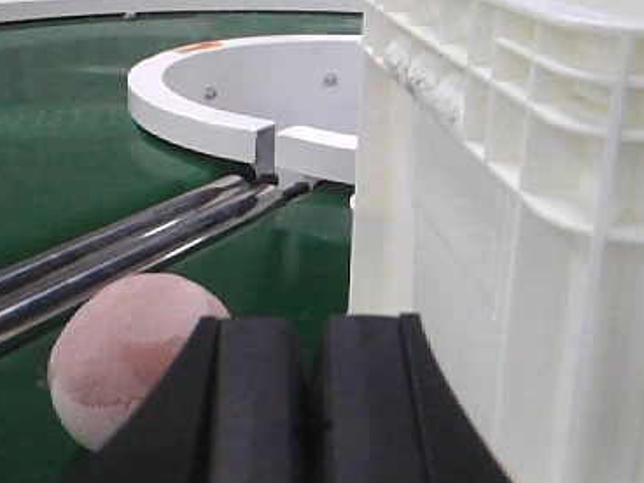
Please report the distance between the lens and the reddish-pink round fruit at (x=128, y=357).
365 mm
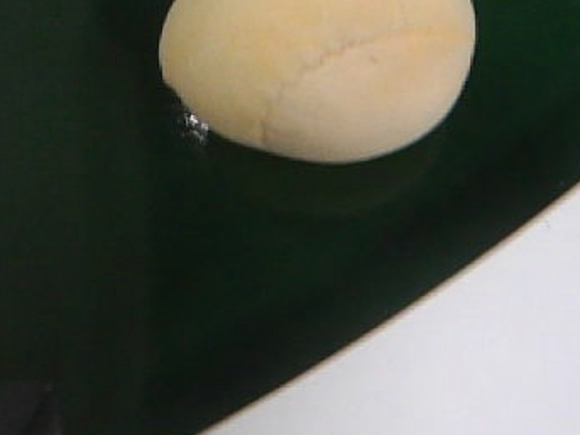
Please report the distance between the lens and the point at (x=569, y=39).
288 mm
